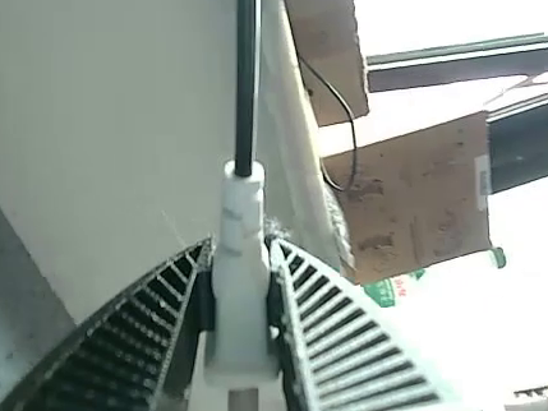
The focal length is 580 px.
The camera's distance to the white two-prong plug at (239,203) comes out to 11.5 centimeters.
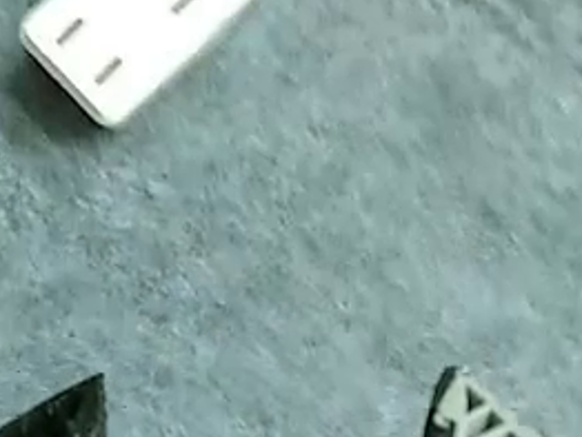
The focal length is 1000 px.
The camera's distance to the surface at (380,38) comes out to 22.7 centimeters.
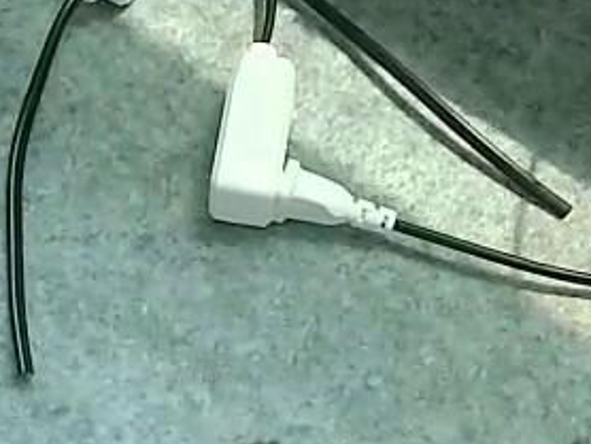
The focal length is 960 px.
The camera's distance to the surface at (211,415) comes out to 29.0 centimeters.
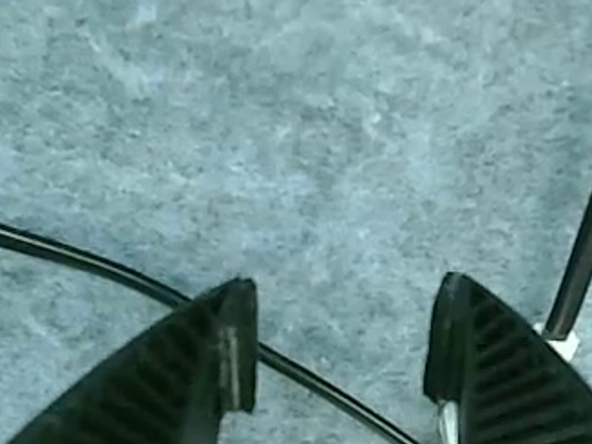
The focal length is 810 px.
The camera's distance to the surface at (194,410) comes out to 10.4 centimeters.
